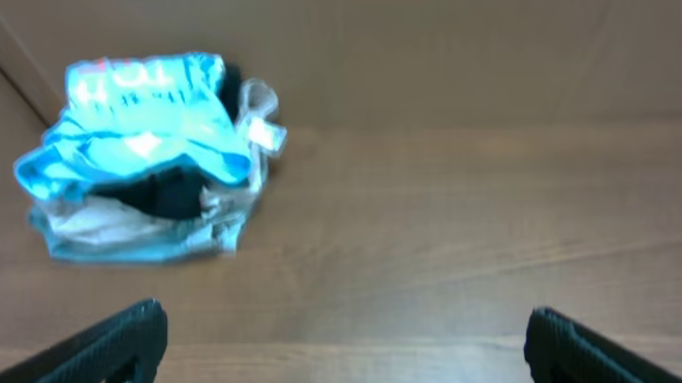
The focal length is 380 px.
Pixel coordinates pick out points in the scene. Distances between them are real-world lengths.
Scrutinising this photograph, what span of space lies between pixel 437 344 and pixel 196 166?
1.056 ft

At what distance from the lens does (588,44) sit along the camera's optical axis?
1.748 ft

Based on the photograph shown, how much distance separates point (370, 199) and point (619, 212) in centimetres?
33.9

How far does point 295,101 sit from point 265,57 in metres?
0.086

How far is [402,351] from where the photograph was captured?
15.24 inches

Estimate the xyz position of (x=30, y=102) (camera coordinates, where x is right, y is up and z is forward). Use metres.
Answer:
(-0.515, 0.148, 0.629)

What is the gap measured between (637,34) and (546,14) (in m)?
0.146

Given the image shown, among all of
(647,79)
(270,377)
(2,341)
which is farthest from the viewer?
(647,79)

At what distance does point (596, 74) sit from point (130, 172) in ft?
2.153

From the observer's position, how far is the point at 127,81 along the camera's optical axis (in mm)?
460

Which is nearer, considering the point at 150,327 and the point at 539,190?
the point at 150,327

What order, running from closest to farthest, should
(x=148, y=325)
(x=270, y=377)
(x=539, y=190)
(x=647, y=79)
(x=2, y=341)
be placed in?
(x=148, y=325) → (x=270, y=377) → (x=2, y=341) → (x=539, y=190) → (x=647, y=79)

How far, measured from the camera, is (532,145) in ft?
1.967

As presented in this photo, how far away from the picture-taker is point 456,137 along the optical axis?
62.0cm

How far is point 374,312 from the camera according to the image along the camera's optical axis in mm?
417

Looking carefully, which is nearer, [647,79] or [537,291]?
[537,291]

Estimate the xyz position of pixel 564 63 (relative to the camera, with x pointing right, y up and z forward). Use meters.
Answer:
(0.336, 0.193, 0.555)

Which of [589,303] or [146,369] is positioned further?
[589,303]

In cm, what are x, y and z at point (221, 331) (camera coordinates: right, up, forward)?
(-12.9, -15.1, 40.9)

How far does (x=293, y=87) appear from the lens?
591 mm

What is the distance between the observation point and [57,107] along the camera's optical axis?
626mm

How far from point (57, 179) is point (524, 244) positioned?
54.7cm

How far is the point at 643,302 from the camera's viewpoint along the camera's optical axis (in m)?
0.412
